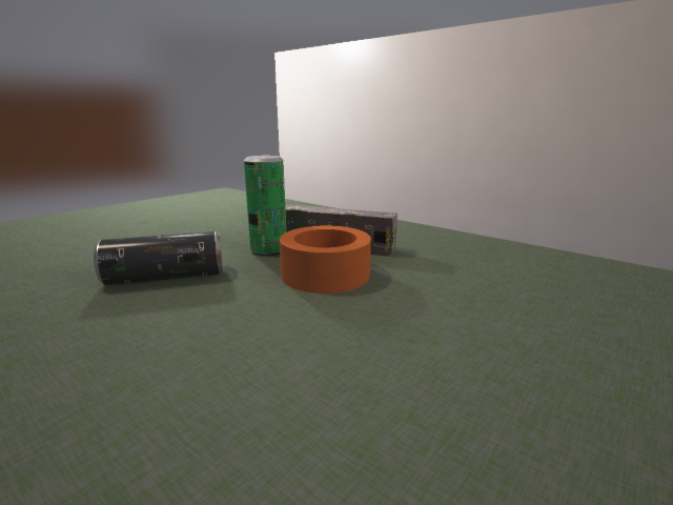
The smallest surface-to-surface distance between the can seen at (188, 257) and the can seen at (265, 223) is 2.1 inches.
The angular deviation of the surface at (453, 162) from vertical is 0°.
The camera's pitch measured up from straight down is 71°.
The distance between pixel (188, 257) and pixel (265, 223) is 4.7 inches.
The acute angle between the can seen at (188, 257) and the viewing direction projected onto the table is 74°.
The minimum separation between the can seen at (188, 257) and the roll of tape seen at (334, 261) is 2.7 inches.
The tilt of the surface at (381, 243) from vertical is 0°.
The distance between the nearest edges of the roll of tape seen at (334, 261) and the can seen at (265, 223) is 1.8 inches.
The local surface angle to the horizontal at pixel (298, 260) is 90°.
